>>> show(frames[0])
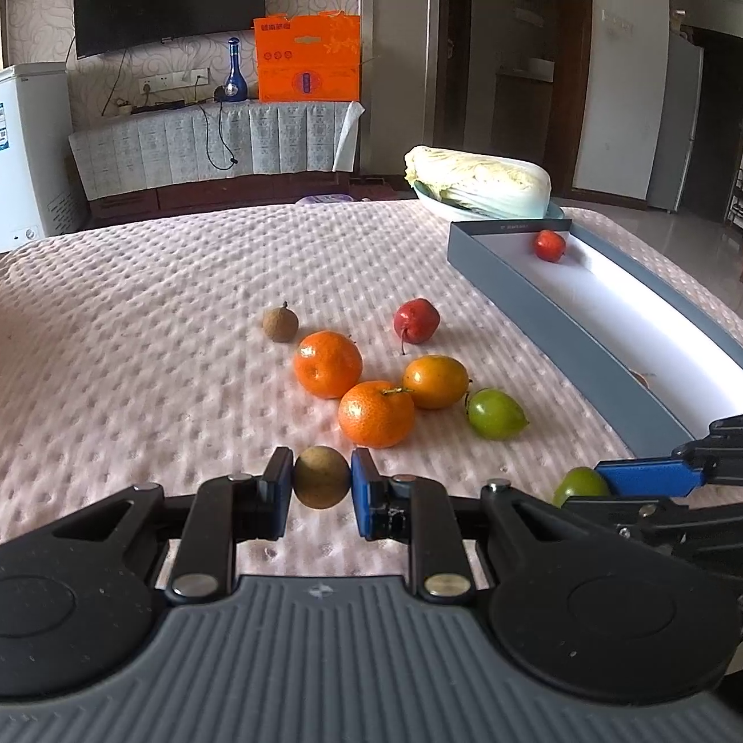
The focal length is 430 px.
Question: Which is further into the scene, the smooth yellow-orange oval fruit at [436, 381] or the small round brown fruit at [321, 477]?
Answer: The farther one is the smooth yellow-orange oval fruit.

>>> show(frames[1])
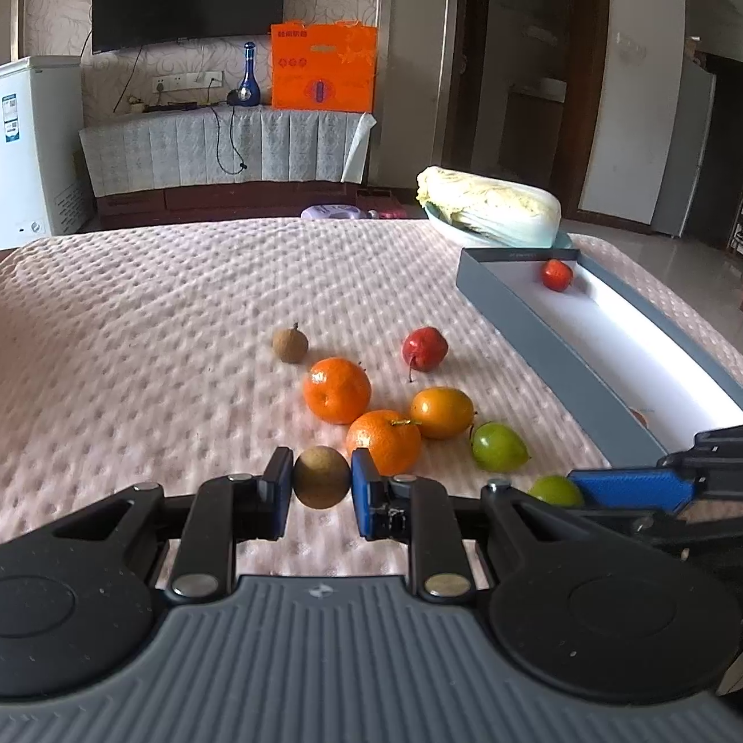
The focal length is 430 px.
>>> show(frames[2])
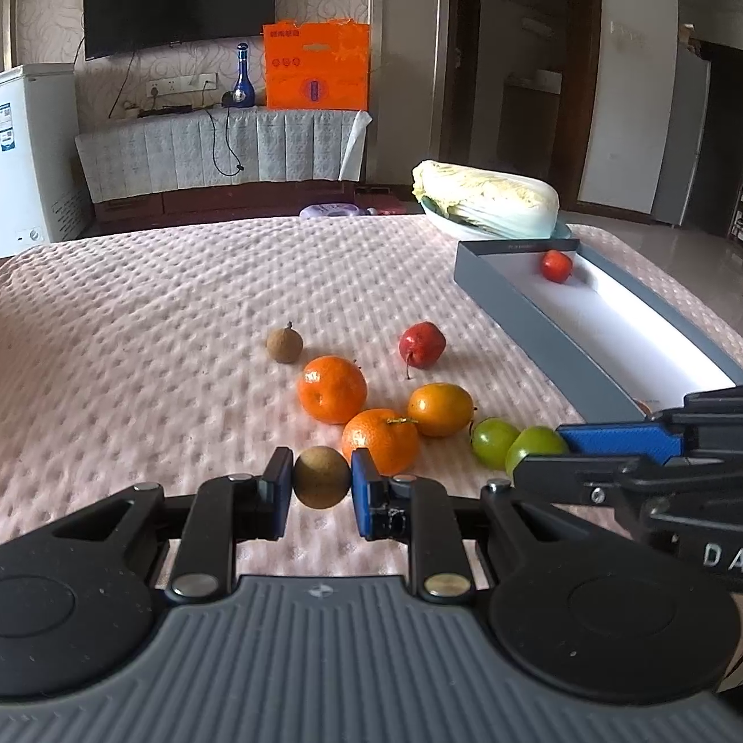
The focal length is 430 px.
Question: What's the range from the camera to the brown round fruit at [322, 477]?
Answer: The brown round fruit at [322, 477] sits about 0.139 metres away.

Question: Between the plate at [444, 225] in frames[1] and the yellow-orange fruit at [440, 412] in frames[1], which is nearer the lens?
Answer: Going with the yellow-orange fruit.

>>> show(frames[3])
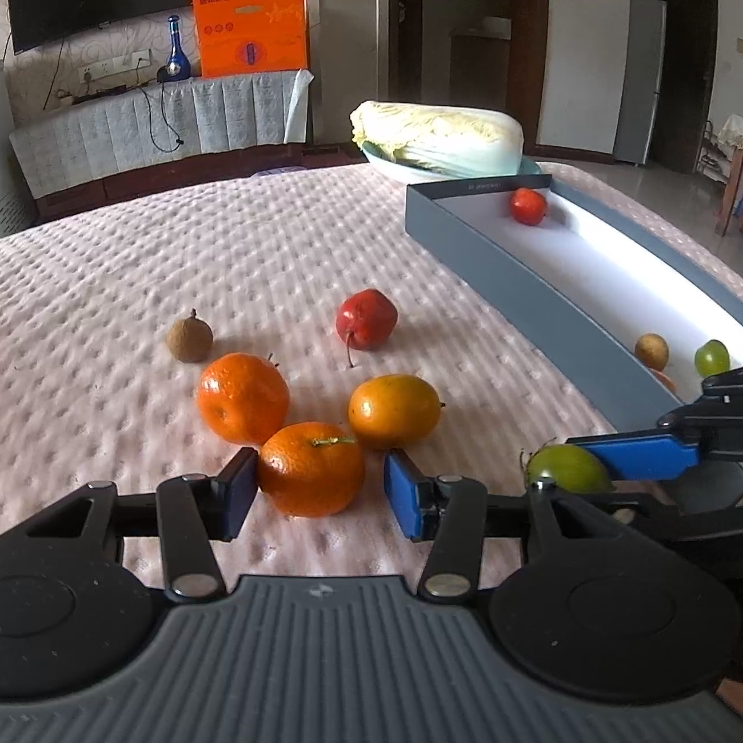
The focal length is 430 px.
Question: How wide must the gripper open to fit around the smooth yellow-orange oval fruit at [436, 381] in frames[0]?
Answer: Somewhere near 0.041 metres.

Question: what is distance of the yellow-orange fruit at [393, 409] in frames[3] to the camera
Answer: Maybe 0.169 metres.

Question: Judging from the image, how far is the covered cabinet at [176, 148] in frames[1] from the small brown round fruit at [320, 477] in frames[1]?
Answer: About 1.773 metres apart.

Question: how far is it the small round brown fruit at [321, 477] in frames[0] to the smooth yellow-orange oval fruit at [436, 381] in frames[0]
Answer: Roughly 0.121 metres in a straight line.

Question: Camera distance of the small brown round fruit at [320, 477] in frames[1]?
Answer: Looks like 0.139 metres.

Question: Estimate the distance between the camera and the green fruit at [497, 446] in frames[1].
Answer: Somewhere near 0.222 metres.

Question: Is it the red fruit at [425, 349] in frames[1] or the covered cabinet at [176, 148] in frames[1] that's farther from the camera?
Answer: The covered cabinet, I'd say.

